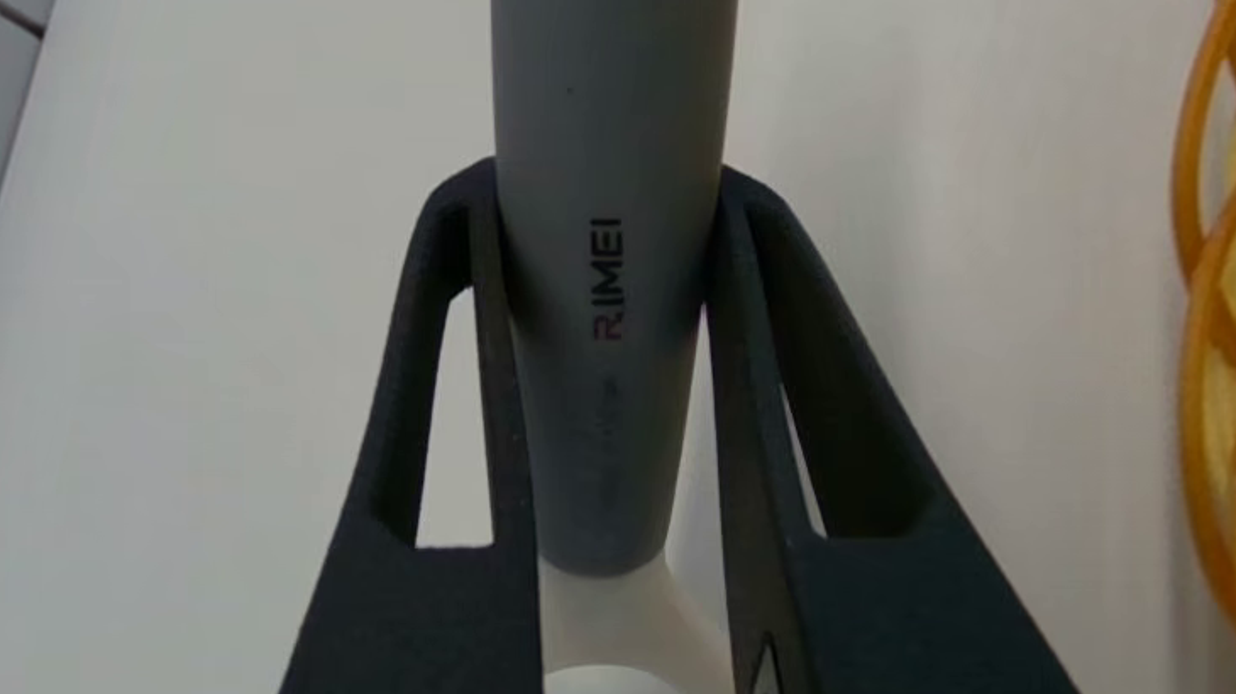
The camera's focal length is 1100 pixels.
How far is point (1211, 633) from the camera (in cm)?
16.1
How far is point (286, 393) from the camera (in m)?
0.236
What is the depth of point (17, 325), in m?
0.273
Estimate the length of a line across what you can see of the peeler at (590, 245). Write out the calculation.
True size ≈ 2.2 cm
Opposite edges: (505, 244), (706, 247)
Size in pixels = √((706 - 505)² + (247 - 244)²) = 201 px
